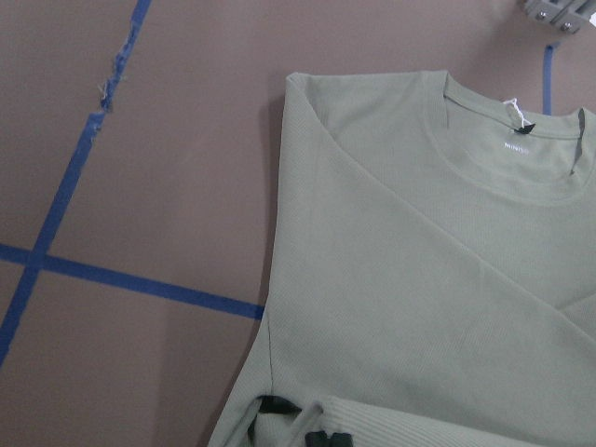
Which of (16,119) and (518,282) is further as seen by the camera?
(518,282)

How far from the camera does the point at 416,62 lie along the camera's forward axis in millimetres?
418

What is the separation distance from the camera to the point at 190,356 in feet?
0.94

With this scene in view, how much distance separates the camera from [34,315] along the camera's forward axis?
0.28 m

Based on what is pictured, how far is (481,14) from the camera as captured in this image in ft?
1.51

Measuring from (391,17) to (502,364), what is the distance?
1.100 feet

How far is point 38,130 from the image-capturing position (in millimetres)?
309

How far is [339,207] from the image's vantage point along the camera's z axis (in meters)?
0.35

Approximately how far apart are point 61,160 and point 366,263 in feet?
0.78

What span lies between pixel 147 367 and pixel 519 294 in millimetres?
299

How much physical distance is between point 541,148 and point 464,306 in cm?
19.1

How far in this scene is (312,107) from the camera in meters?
0.37

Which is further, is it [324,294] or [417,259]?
[417,259]

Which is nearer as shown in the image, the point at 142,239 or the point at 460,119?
the point at 142,239

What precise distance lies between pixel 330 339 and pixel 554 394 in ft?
0.63

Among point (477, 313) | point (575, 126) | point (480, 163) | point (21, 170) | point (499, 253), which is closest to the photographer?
point (21, 170)

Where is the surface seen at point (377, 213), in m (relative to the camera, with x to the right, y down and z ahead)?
(0.065, -0.010, 0.357)

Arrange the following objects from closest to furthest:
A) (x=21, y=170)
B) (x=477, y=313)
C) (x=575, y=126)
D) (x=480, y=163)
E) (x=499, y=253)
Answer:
(x=21, y=170) < (x=477, y=313) < (x=499, y=253) < (x=480, y=163) < (x=575, y=126)

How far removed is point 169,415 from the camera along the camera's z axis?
276 millimetres

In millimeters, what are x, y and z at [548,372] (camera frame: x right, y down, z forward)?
(203, 119, 350)

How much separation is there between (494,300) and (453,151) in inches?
5.39

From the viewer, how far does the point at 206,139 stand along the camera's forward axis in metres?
0.34

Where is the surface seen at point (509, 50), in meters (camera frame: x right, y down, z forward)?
(0.223, -0.185, 0.455)
